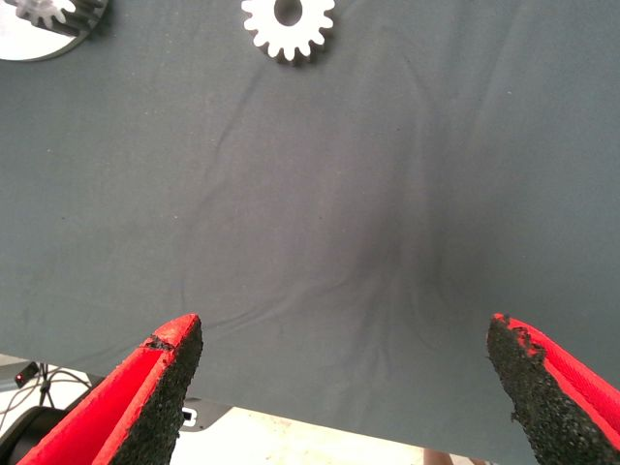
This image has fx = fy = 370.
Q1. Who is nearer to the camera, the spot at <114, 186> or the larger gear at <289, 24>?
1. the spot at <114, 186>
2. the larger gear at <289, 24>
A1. 2

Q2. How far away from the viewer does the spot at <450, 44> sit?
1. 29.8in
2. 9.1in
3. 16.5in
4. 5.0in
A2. 2

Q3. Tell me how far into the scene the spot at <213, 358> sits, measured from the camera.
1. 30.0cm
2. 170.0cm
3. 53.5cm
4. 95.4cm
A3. 1

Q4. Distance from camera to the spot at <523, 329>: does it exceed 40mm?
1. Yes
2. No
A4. 1

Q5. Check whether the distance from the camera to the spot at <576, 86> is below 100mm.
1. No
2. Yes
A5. 1

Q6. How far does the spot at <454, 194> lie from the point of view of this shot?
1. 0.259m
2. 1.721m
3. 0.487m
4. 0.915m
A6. 1

